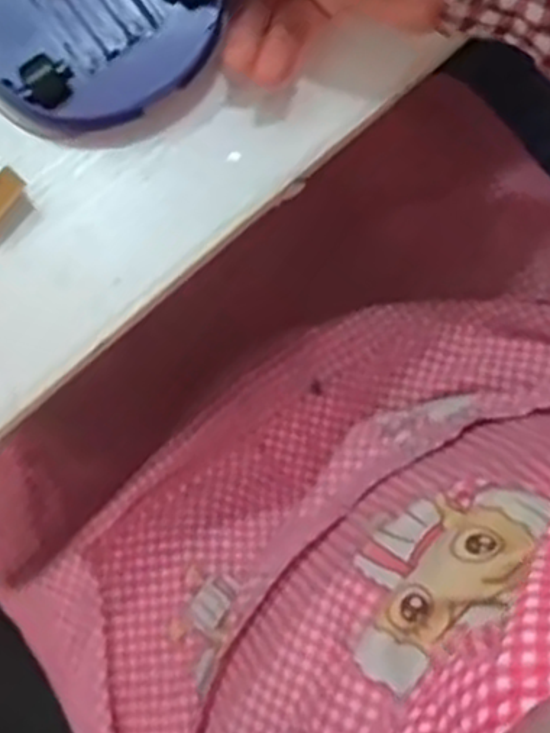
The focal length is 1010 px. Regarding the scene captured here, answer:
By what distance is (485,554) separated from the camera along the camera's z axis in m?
0.395

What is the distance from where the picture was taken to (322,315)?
604mm

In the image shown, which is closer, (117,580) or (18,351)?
(18,351)

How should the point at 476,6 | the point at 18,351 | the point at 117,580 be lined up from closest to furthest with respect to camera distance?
1. the point at 476,6
2. the point at 18,351
3. the point at 117,580

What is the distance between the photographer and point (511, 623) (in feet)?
0.932

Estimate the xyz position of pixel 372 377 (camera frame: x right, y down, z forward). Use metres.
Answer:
(0.056, 0.004, 0.607)

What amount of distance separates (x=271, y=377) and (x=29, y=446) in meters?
0.143

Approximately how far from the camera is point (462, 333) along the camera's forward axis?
587 millimetres

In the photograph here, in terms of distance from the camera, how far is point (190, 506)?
56.4 centimetres

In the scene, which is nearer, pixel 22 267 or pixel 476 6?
pixel 476 6

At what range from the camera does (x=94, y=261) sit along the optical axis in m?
0.402

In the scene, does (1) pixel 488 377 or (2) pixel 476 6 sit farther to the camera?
(1) pixel 488 377

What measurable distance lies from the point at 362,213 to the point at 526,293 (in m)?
0.102

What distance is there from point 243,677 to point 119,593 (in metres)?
0.092

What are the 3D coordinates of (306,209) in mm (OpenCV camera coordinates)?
(19, -94, 598)

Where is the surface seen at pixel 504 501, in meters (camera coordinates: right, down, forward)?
(0.087, 0.049, 0.409)

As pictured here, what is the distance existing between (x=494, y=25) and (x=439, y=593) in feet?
0.675

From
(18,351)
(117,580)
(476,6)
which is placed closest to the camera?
(476,6)

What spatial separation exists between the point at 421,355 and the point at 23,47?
1.003ft

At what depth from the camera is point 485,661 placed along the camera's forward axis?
28.0 centimetres

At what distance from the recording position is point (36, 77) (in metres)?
0.379

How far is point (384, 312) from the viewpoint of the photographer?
0.605m
